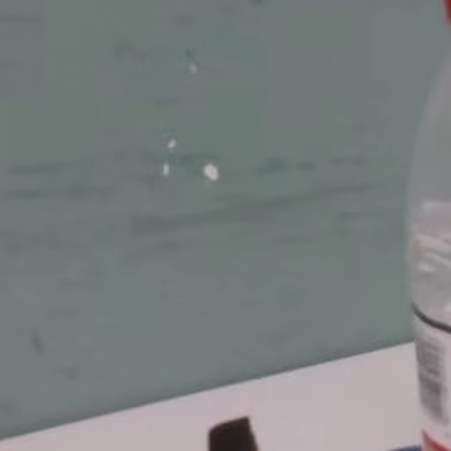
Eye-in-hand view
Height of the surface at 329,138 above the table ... 131 millimetres
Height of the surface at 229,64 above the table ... 179 millimetres
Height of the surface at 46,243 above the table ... 97 millimetres
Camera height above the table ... 230 millimetres
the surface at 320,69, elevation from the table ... 171 millimetres
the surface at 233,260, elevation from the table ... 70 millimetres
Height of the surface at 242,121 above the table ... 147 millimetres
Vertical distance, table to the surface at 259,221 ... 90 millimetres
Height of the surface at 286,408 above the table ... 0 millimetres
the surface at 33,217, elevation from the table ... 112 millimetres
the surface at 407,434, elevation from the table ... 0 millimetres
